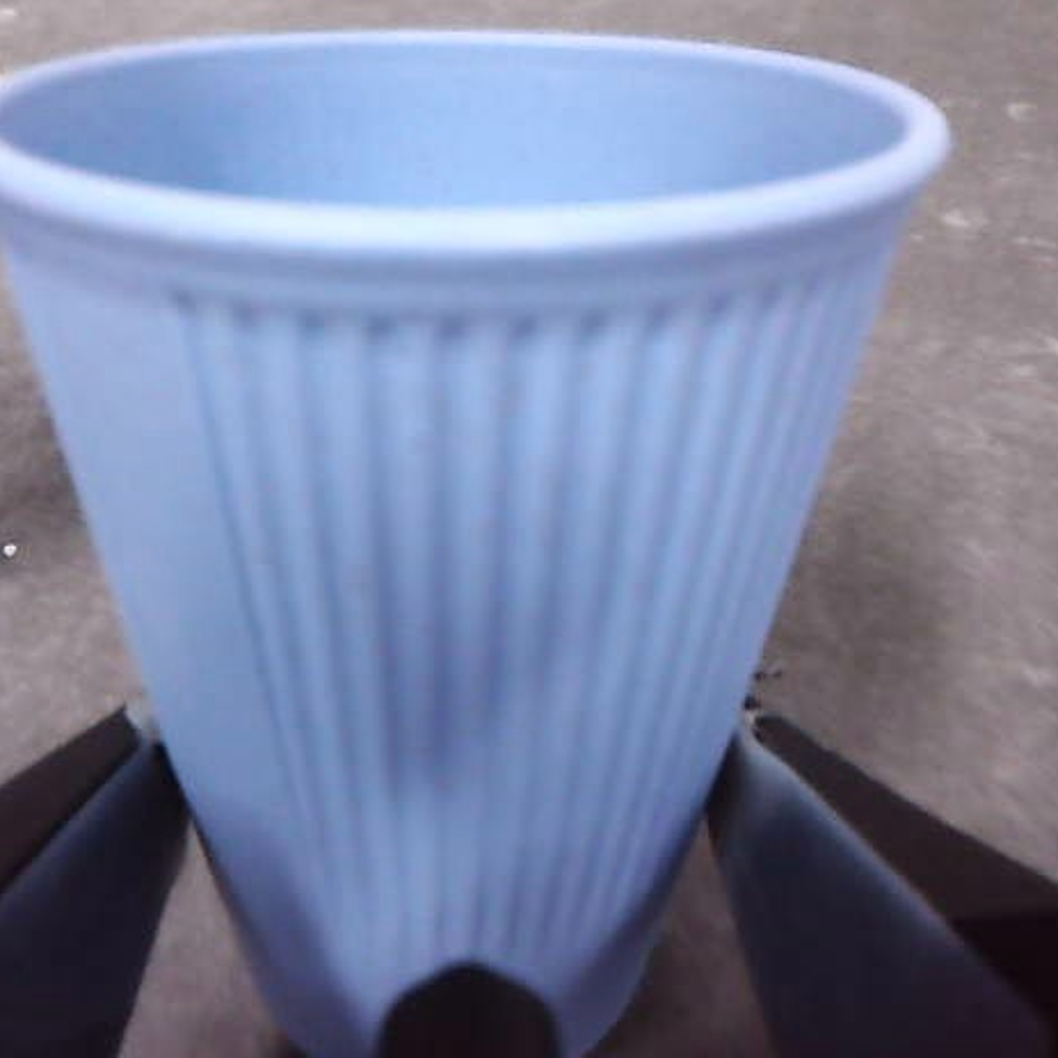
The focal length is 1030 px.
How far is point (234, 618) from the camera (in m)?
0.076
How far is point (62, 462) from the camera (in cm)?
24.2
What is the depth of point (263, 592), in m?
0.072
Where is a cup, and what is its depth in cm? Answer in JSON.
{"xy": [458, 487], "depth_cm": 6.5}
